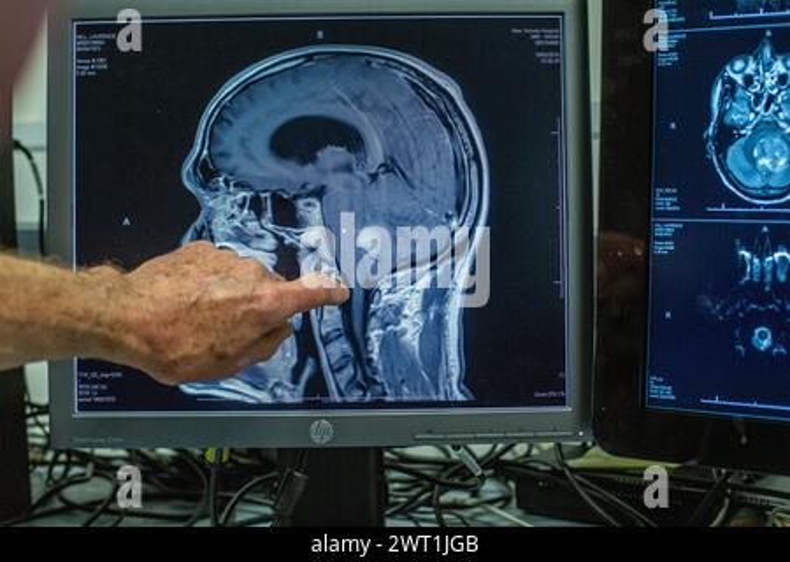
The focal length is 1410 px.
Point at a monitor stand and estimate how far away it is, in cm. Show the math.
Location: (341, 489)
Endpoints: (304, 490), (385, 487)
Span in pixels = √((385 - 304)² + (490 - 487)²) = 81 px
True span ≈ 6.4 cm
Depth = focal length · true span / span in pixels = 1410 · 6.4 / 81 = 111.4 cm
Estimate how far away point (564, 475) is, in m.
1.21
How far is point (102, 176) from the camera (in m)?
1.11
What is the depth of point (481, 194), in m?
1.10
